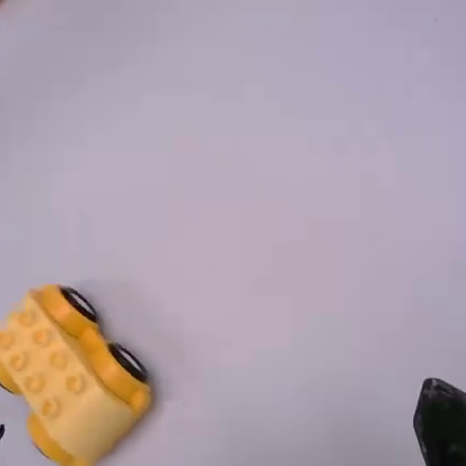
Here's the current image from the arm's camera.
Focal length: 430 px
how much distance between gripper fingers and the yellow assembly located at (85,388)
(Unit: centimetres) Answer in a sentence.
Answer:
The straight-line distance between the gripper tips and the yellow assembly located at (85,388) is 12.8 cm.
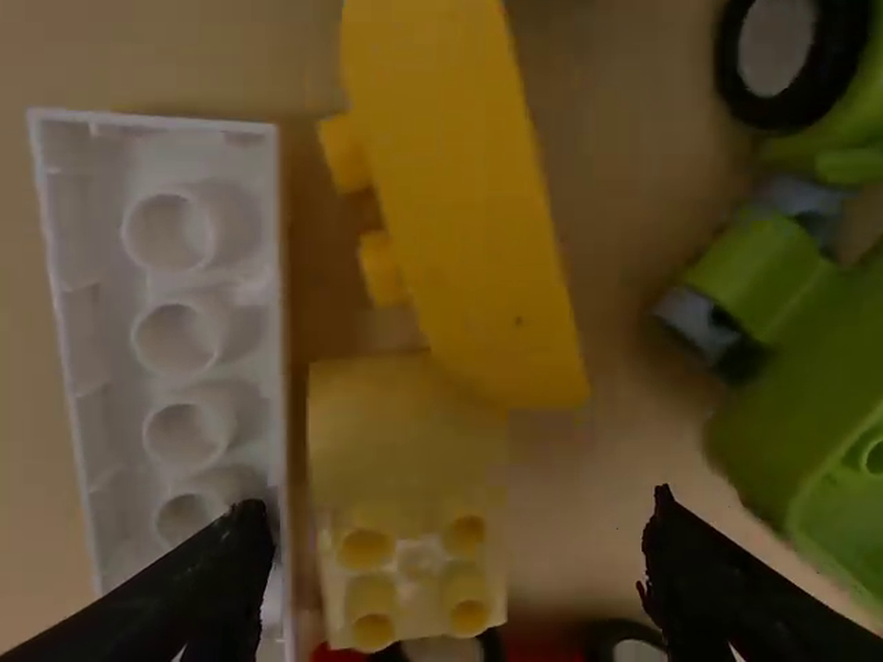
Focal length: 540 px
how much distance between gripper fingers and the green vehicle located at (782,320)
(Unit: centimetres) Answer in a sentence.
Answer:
The straight-line distance between the gripper tips and the green vehicle located at (782,320) is 6.9 cm.
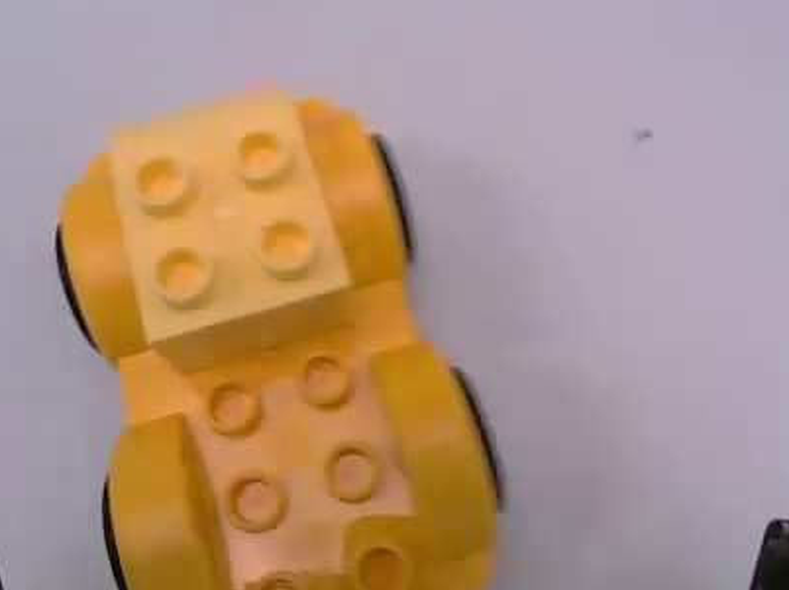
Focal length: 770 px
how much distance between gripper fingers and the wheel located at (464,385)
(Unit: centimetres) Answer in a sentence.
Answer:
The straight-line distance between the gripper tips and the wheel located at (464,385) is 4.3 cm.
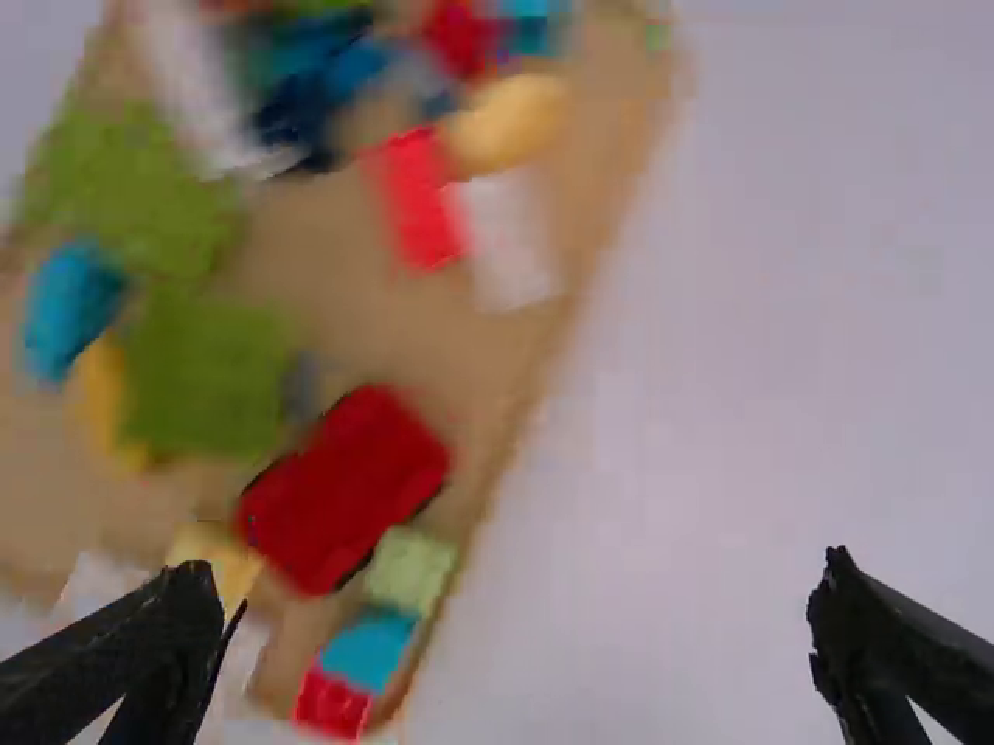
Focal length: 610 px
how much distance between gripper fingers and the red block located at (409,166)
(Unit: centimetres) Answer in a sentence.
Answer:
The straight-line distance between the gripper tips and the red block located at (409,166) is 23.8 cm.
